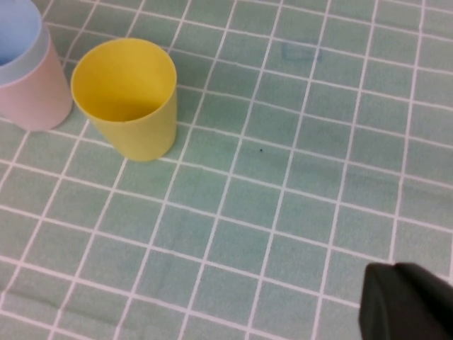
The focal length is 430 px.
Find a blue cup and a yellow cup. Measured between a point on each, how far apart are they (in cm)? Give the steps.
Blue cup: at (24, 35), depth ~ 36.8 cm
Yellow cup: at (123, 81), depth ~ 36.6 cm
Difference in the image plane ~ 9.4 cm
Depth difference = 36.8 - 36.6 = 0.2 cm
Total distance = sqrt(difference in the image plane**2 + depth difference**2) = sqrt(9.4**2 + 0.2**2) = 9.4 cm
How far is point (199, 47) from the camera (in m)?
0.44
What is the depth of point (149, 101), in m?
0.39
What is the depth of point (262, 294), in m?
0.34
